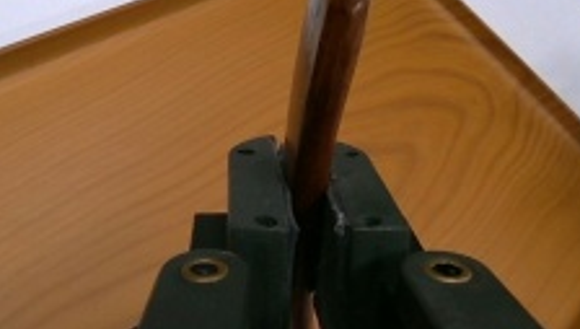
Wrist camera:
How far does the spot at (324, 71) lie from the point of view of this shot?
8.1 centimetres
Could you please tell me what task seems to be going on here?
A gripper seems to be holding a brown stick-like object over a wooden surface.
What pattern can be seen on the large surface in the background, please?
Curved wood grain lines
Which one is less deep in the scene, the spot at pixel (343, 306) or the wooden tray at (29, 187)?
The spot at pixel (343, 306)
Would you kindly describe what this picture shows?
A dark gripper has a slim, glossy brown object between its two jaws, above a light brown wood-grained surface with a raised edge and a white area beyond it.
